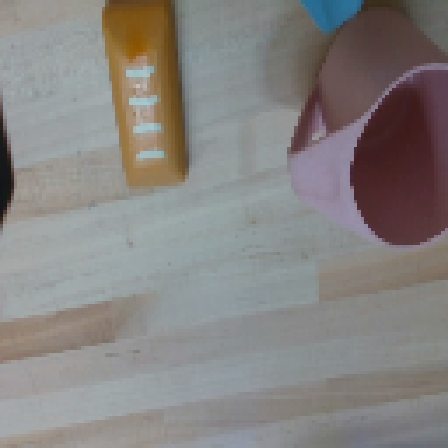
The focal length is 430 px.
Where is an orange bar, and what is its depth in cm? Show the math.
Pixel: (145, 92)
Opposite edges: (114, 95), (180, 88)
Apparent span = sqrt((180 - 114)^2 + (95 - 88)^2) = 66 px
Physical span ≈ 4.4 cm
Depth = focal length * physical span / apparent span = 430 * 4.4 / 66 = 28.7 cm
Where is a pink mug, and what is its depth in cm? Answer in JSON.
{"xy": [379, 155], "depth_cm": 31.6}
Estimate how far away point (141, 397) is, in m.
0.42
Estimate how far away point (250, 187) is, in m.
0.34
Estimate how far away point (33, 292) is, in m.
0.38
